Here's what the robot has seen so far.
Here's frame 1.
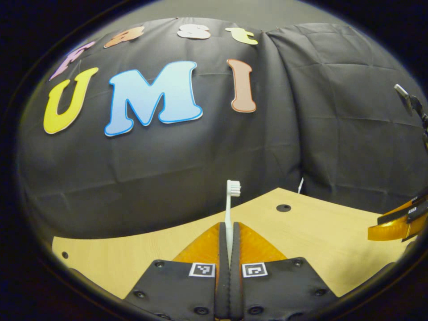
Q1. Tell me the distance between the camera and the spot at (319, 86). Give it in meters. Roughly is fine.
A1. 0.55

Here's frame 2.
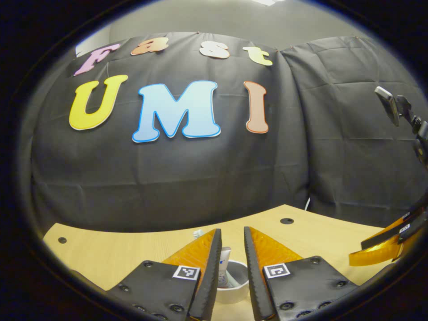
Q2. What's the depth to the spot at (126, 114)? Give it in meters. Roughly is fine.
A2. 0.54

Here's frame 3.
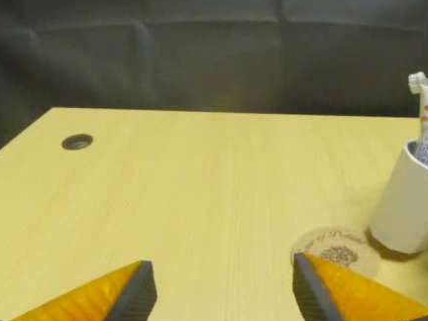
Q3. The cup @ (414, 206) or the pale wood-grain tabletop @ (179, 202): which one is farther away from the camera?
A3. pale wood-grain tabletop

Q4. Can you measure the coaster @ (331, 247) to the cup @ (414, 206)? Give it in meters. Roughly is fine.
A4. 0.11

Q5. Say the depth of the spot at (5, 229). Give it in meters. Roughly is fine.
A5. 0.36

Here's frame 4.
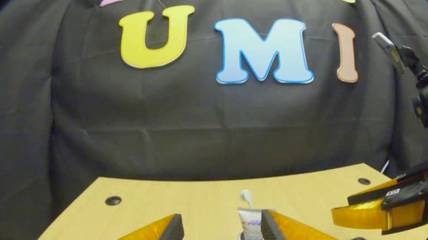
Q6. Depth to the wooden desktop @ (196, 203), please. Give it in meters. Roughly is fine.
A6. 0.49

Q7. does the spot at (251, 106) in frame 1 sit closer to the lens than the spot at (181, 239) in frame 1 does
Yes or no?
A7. No.

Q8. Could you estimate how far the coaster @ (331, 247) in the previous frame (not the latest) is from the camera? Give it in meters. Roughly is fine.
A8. 0.34

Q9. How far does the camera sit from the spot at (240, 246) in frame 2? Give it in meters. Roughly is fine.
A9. 0.35

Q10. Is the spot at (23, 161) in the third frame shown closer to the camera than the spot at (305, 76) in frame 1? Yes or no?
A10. Yes.

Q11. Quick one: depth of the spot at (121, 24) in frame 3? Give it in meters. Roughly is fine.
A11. 0.72

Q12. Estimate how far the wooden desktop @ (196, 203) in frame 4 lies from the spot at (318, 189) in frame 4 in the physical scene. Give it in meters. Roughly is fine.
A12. 0.42

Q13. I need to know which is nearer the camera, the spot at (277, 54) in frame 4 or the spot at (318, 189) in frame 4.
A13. spot at (318, 189) in frame 4

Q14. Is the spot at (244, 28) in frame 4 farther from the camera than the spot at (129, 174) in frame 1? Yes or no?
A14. Yes.

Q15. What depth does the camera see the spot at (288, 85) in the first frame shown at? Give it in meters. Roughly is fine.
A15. 0.70

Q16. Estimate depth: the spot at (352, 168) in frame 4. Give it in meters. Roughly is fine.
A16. 0.61

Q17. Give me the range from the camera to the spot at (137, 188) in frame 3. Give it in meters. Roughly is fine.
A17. 0.46

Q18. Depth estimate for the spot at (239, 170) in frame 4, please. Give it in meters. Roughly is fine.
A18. 0.74

